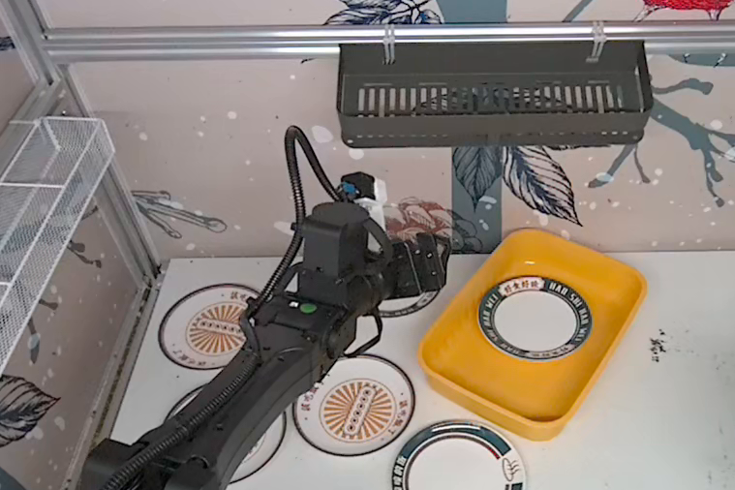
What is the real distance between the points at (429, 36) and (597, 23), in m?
0.22
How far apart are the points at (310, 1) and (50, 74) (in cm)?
37.0
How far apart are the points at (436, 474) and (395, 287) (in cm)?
30.3
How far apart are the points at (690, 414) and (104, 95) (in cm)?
97.1
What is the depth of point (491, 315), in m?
1.12
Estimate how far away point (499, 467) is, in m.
0.97
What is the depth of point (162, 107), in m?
1.04
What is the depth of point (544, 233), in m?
1.21
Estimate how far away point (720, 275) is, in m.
1.20
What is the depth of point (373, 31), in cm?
95.2
